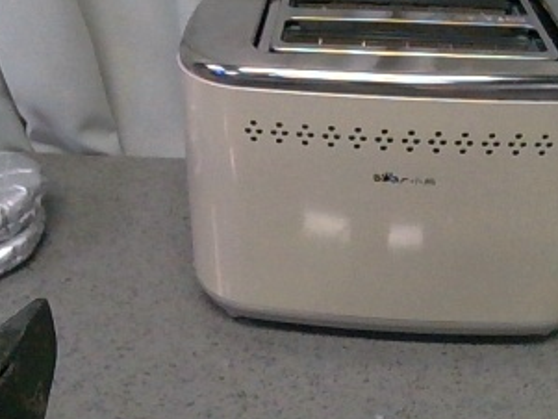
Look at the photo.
Query: Could you check which is nearer to the camera, the surface at 447,71 or the surface at 510,405?
Result: the surface at 447,71
Query: camera to the surface at 321,141 distance pls
Result: 379 millimetres
Query: Checking: how far is the toaster at 414,165 from the surface at 510,405?
Result: 151 millimetres
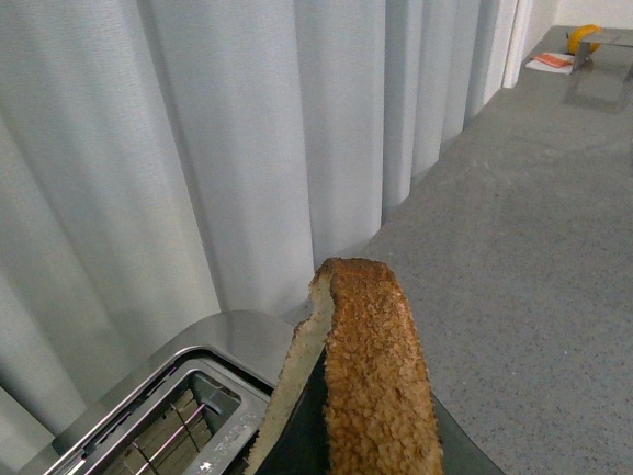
Query: Could you check which is nearer to the camera, the surface at 438,250 or the bread at 373,379?
Result: the bread at 373,379
Query: camera to the surface at 607,95 distance pls
Result: 909 millimetres
Query: Checking: how far is the bread at 373,379 from the surface at 550,32?
Result: 1455 millimetres
